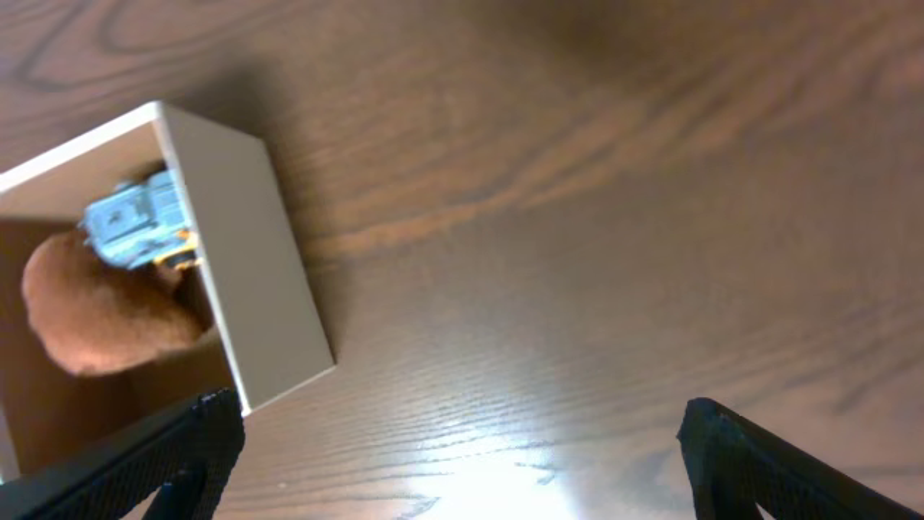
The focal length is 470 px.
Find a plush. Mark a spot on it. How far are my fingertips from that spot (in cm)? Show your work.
Where the fingertips would meet: pixel (456, 430), depth ~ 9.5 cm
Plush: pixel (110, 322), depth ~ 30.3 cm
Ahead = object depth - fingertip depth = 30.3 - 9.5 = 20.8 cm
Right of the fingertips ~ -22.7 cm
Down from the fingertips ~ 0.8 cm
Distance = sqrt(ahead**2 + right**2 + down**2) = sqrt(20.8**2 + (-22.7)**2 + 0.8**2) = 30.8 cm
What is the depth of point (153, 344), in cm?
32.6
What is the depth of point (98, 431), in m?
0.35
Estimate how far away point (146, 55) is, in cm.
38.2
